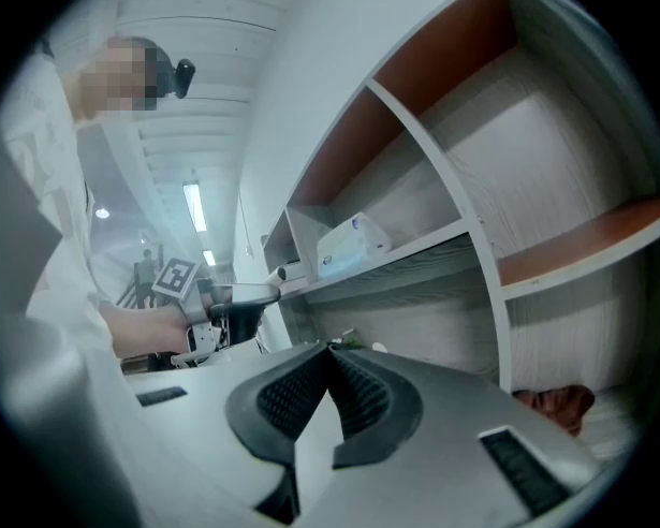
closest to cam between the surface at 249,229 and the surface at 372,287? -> the surface at 372,287
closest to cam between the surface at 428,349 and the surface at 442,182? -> the surface at 442,182
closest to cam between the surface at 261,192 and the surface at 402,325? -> the surface at 402,325
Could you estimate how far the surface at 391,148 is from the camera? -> approximately 264 mm
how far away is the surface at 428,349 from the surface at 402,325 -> approximately 75 mm
